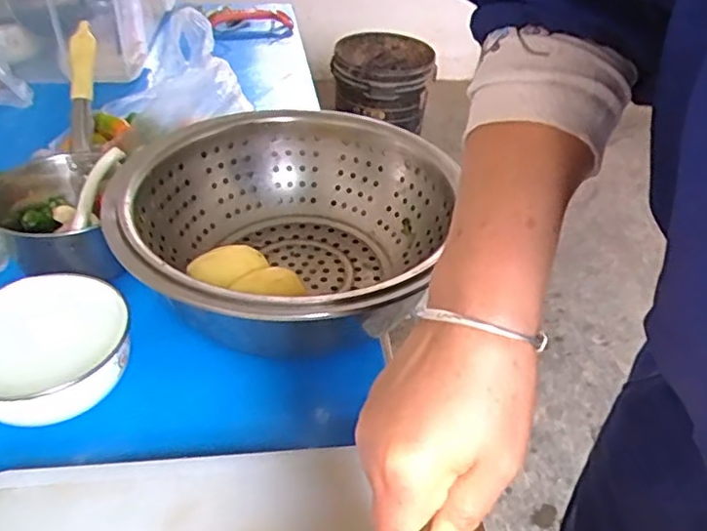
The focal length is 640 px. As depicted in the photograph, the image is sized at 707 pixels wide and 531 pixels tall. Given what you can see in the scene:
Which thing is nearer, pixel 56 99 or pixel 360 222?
pixel 360 222

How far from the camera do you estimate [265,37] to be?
122.3cm

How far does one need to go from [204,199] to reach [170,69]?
28.7 centimetres

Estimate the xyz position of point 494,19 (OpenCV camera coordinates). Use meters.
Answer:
(0.074, -0.129, 0.332)

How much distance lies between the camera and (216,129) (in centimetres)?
70.1

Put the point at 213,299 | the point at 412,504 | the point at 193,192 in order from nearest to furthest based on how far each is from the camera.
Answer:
the point at 412,504 → the point at 213,299 → the point at 193,192

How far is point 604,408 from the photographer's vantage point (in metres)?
1.494

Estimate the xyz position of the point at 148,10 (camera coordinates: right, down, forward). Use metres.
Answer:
(-0.404, -0.503, 1.253)

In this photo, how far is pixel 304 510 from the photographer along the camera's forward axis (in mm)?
418

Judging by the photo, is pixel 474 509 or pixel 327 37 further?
pixel 327 37

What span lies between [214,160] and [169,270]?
0.234 meters

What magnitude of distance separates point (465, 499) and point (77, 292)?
408 mm

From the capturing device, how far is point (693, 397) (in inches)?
9.36

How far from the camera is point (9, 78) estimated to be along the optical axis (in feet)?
3.078

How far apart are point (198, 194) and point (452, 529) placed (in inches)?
19.82

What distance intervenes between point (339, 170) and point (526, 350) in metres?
0.491

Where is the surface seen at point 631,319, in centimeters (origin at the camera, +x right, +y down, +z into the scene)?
(73.4, 14.3, 168.0)

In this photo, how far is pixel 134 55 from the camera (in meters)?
1.078

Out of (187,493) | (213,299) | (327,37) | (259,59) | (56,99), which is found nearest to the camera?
(187,493)

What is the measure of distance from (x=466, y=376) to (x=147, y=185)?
466 mm

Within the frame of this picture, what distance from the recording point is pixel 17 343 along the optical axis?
1.718ft

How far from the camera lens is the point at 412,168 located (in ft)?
2.261

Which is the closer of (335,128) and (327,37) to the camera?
(335,128)
